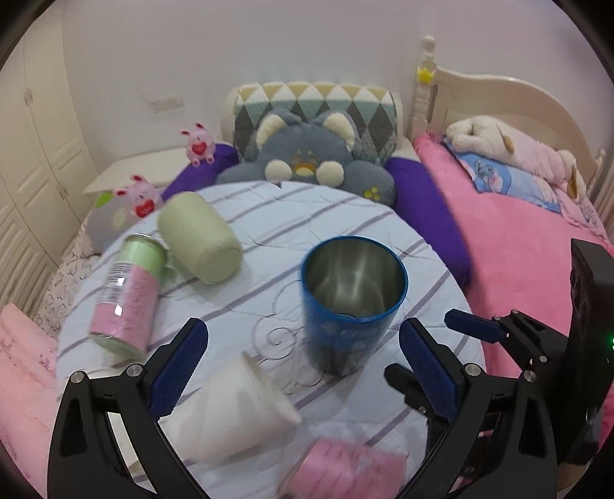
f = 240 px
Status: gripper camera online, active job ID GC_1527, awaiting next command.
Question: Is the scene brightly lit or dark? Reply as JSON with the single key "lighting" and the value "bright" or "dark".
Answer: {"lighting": "bright"}

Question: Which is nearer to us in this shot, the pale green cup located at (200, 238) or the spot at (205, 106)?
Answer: pale green cup located at (200, 238)

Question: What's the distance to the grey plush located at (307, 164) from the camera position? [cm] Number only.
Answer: 78.0

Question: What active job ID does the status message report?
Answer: The active job ID is GC_1527.

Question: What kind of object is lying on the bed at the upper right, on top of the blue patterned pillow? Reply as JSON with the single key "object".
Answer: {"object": "plush toy"}

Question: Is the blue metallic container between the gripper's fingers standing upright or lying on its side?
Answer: Standing upright

